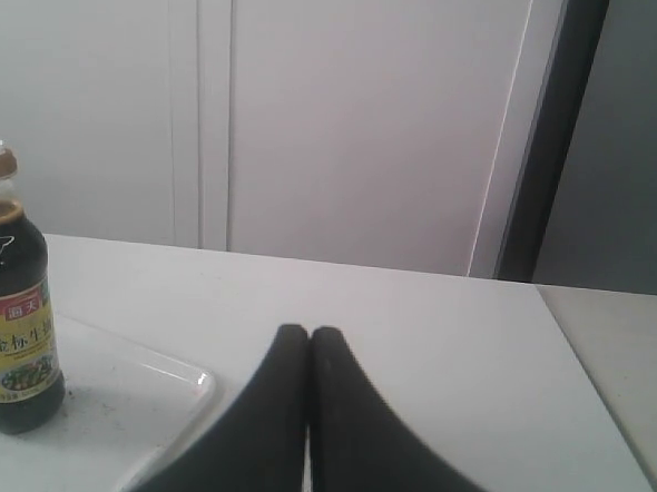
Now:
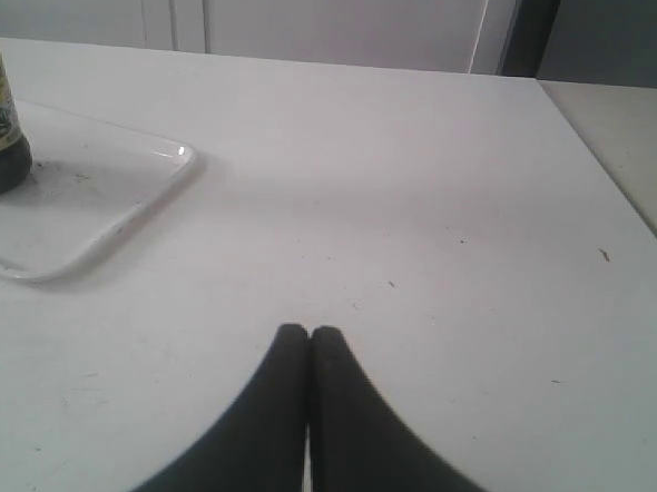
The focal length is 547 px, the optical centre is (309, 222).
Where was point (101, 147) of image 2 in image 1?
[128, 369]
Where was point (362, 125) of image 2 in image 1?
[370, 340]
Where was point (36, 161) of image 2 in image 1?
[68, 391]
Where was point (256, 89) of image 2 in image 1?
[272, 295]
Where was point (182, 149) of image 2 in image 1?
[202, 377]
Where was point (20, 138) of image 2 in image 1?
[58, 377]
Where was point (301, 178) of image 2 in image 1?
hidden
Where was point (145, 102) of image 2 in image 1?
[170, 313]
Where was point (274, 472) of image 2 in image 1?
on the gripper
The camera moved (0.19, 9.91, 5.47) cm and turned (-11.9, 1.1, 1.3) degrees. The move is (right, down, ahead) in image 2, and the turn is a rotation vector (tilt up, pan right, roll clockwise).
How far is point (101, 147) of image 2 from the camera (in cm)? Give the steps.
Match in image 1: (128, 369)
Lens distortion: small
Without the rotation = (128, 369) rotated by (11.9, -1.1, -1.3) degrees = (125, 257)
Parallax in y = 257 − 147 = 110 px
Pixels from centre = 257 − 222 = 35 px
Depth = (focal length × move down − pixels from centre × move ahead) / parallax = (547 × 9.91 − 35 × 5.47) / 110 = (5420.77 − 191.45) / 110 = 5229.32 / 110 = 47.5 cm
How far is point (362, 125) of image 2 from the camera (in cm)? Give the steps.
Match in image 1: (370, 340)
Lens distortion: small
Without the rotation = (370, 340) rotated by (11.9, -1.1, -1.3) degrees = (359, 223)
Parallax in y = 223 − 125 = 98 px
Pixels from centre = 223 − 222 = 1 px
Depth = (focal length × move down − pixels from centre × move ahead) / parallax = (547 × 9.91 − 1 × 5.47) / 98 = (5420.77 − 5.47) / 98 = 5415.3 / 98 = 55.3 cm
